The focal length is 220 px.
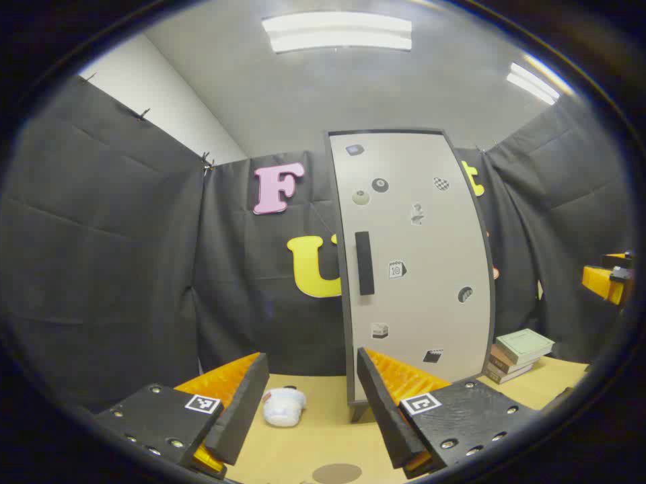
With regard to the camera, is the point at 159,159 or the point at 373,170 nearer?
the point at 373,170

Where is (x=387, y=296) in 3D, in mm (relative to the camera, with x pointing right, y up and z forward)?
(139, -133, 433)

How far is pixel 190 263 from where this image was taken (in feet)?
3.215

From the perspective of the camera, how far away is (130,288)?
0.588 meters

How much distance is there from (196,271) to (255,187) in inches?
24.83

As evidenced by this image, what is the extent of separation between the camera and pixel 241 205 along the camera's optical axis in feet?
3.671

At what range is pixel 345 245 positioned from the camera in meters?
0.485

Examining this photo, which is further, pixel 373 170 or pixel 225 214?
pixel 225 214

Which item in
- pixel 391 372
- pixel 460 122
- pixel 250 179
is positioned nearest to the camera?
pixel 391 372

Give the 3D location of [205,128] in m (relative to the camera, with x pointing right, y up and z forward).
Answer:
(-1.210, 1.371, 1.708)

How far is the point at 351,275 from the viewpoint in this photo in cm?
46.4

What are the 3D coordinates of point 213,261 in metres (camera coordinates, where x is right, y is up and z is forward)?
(-0.561, -0.115, 1.000)

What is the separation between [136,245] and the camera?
2.187 ft

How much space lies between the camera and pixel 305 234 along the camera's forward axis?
40.68 inches

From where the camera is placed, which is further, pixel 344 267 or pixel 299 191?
pixel 299 191

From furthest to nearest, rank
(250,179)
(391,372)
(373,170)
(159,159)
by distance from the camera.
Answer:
(250,179)
(159,159)
(373,170)
(391,372)

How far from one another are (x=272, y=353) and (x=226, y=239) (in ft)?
2.284

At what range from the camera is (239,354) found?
0.862 m

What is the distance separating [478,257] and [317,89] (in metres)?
2.285

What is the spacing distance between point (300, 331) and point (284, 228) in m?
0.570

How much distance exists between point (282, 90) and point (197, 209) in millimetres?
1715

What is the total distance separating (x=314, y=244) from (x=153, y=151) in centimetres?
105.2

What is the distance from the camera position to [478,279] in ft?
1.292
